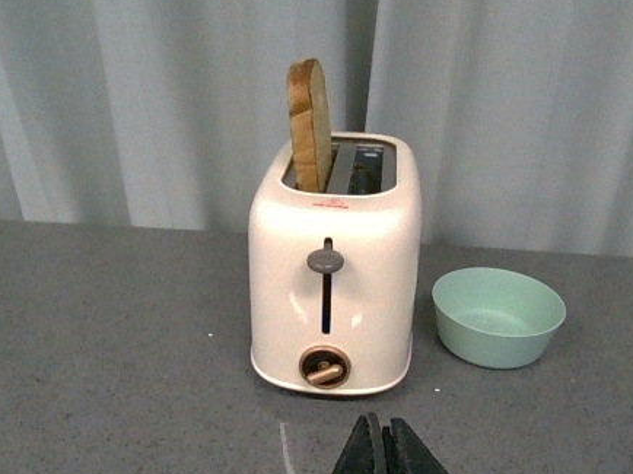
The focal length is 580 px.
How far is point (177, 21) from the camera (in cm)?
62.6
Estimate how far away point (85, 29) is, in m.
0.642
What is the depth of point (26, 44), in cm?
64.6
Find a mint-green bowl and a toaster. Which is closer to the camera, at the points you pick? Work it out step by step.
Mint-green bowl: at (498, 317), depth ≈ 58.0 cm
Toaster: at (333, 254), depth ≈ 38.0 cm
Comparison: 38.0 < 58.0
Answer: toaster
